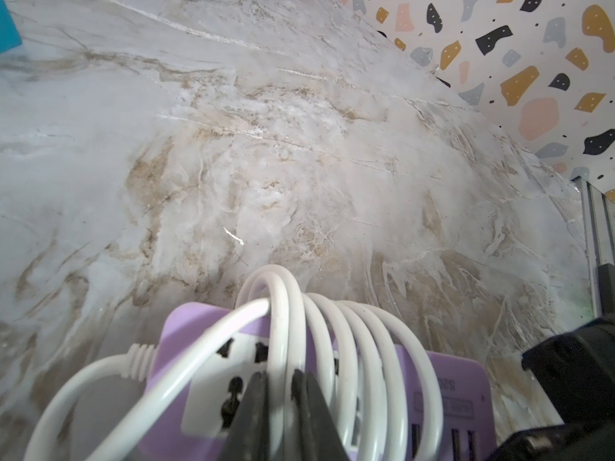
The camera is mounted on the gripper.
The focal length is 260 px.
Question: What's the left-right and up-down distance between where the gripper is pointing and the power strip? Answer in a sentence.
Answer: Slide 0.031 metres to the left and 0.002 metres down.

